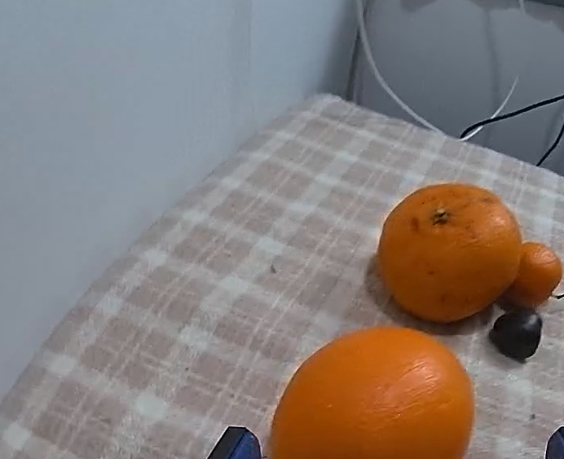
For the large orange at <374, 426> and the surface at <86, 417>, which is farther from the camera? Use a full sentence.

Looking at the large orange at <374, 426> and the surface at <86, 417>, the one further back is the surface at <86, 417>.

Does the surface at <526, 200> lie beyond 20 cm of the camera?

Yes

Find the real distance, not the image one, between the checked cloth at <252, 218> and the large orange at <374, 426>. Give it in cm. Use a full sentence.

The direct distance between the checked cloth at <252, 218> and the large orange at <374, 426> works out to 18.0 cm.

